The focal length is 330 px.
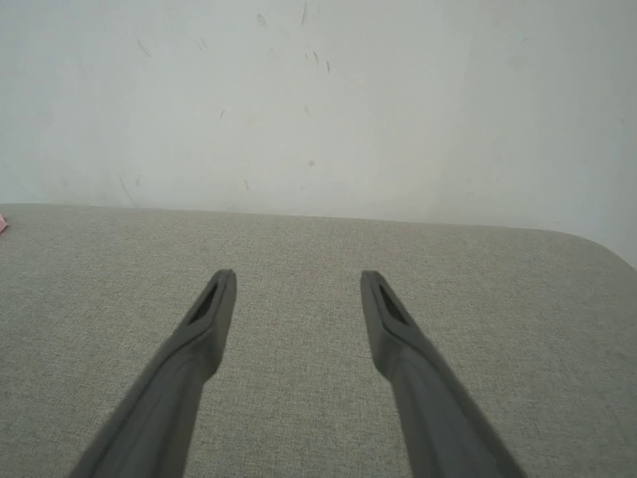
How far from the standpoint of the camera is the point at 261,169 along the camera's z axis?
1.957 feet

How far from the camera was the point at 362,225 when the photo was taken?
467 mm

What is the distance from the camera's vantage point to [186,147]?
0.588 metres

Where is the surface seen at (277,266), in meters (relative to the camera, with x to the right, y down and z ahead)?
(-0.046, 0.030, 0.362)

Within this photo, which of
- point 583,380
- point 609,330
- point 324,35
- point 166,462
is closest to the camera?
point 166,462

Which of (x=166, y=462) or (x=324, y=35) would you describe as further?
(x=324, y=35)

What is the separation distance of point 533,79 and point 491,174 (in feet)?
0.487

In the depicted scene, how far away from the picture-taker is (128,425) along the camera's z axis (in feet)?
0.193

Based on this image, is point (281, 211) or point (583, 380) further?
point (281, 211)

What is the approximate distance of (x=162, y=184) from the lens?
638 millimetres

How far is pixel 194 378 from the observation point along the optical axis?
0.244 ft

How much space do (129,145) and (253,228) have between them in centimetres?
35.2

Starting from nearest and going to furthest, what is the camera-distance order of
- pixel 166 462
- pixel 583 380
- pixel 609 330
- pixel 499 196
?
pixel 166 462 → pixel 583 380 → pixel 609 330 → pixel 499 196

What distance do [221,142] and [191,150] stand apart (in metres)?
0.062

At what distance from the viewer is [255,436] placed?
0.214m

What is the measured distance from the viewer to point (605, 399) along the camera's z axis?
0.246 meters

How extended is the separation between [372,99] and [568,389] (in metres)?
0.434

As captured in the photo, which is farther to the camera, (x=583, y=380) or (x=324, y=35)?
(x=324, y=35)

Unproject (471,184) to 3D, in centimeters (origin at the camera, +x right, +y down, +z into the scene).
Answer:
(26.1, -9.3, 57.3)

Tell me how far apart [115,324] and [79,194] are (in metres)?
0.546

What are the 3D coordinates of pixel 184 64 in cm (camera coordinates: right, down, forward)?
(-21.5, -28.1, 51.1)

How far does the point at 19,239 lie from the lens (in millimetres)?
406

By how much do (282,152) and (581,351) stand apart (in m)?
0.479
